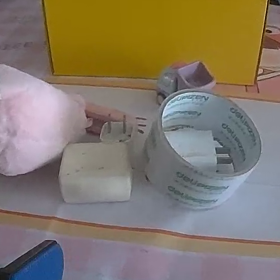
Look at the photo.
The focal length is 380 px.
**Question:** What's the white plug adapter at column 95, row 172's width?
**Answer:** roughly 5.4 centimeters

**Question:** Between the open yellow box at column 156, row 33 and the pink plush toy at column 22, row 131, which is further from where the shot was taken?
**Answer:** the open yellow box

